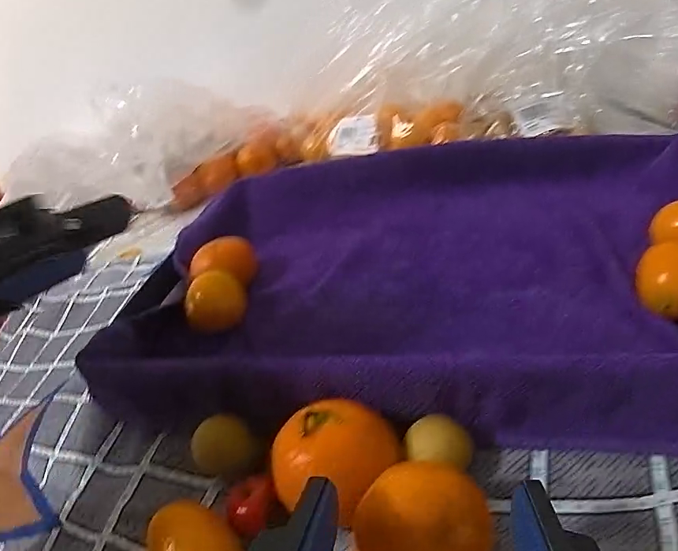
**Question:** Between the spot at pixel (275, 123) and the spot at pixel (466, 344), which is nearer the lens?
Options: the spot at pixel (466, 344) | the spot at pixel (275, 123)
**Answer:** the spot at pixel (466, 344)

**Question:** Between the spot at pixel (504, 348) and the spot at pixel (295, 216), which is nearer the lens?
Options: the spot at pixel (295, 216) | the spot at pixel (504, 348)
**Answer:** the spot at pixel (504, 348)

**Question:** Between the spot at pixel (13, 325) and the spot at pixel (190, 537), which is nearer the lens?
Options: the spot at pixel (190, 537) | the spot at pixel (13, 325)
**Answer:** the spot at pixel (190, 537)

